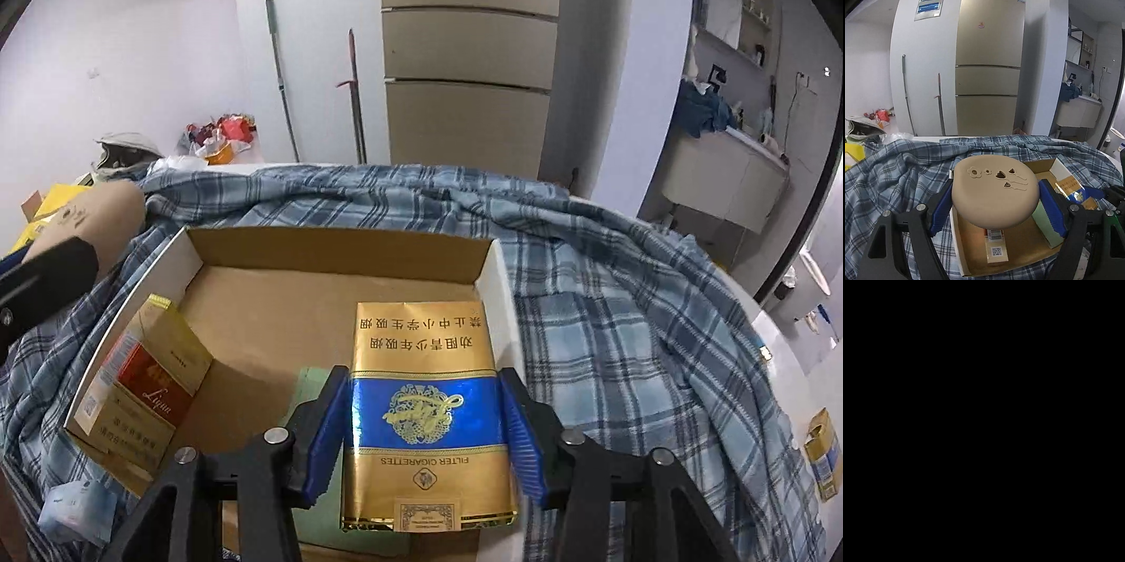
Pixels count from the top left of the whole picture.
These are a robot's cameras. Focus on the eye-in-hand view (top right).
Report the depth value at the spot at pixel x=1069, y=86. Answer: about 112.5 centimeters
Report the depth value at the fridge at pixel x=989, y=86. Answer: about 100.8 centimeters
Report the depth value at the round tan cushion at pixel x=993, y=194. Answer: about 9.3 centimeters
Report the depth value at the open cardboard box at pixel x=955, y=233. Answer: about 13.4 centimeters
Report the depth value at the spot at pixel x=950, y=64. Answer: about 127.7 centimeters
